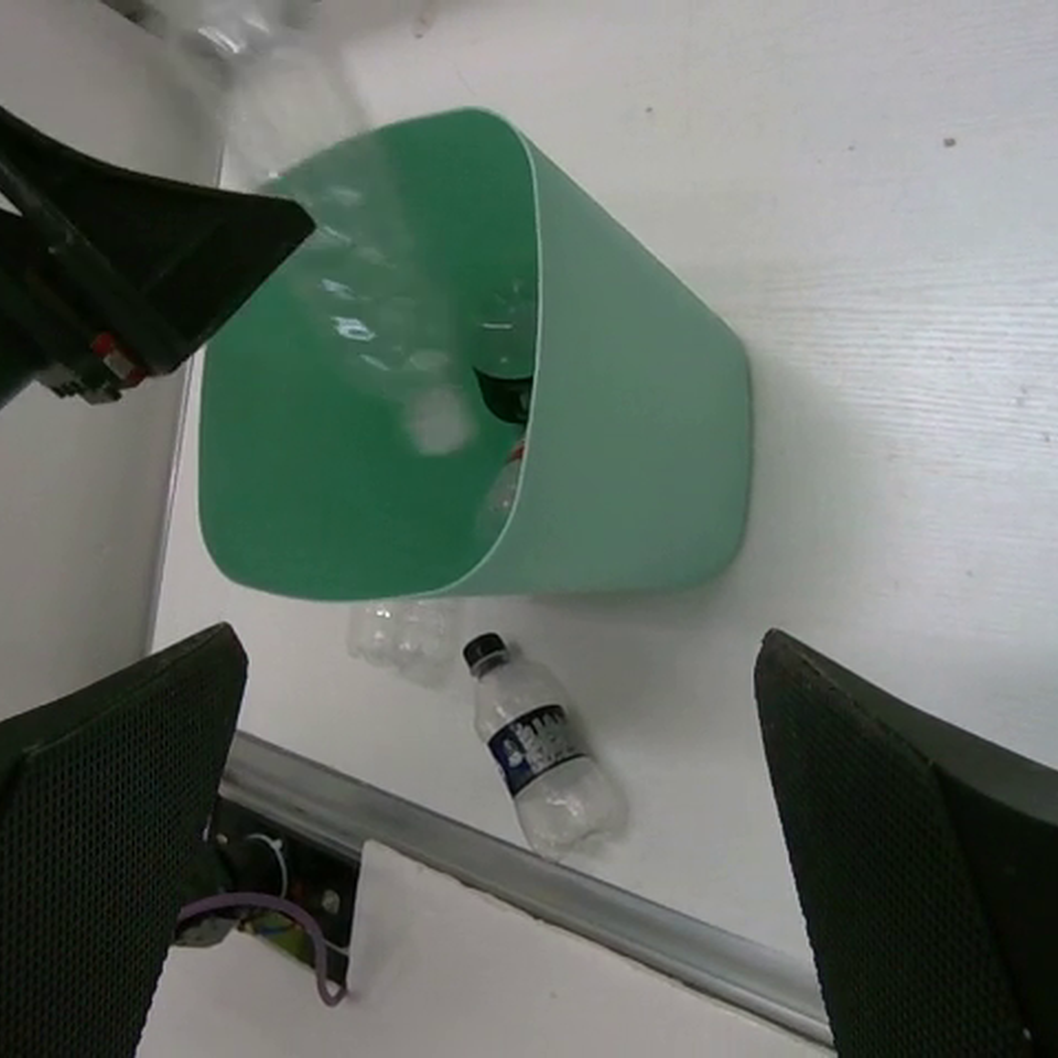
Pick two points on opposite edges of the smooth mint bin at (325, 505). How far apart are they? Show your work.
True span ≈ 20.1 cm
Opposite edges: (463, 111), (480, 593)
Apparent span = √((480 − 463)² + (593 − 111)²) = 482 px
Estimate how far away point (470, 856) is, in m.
0.643
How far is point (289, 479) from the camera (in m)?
0.462
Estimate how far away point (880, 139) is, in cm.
50.6
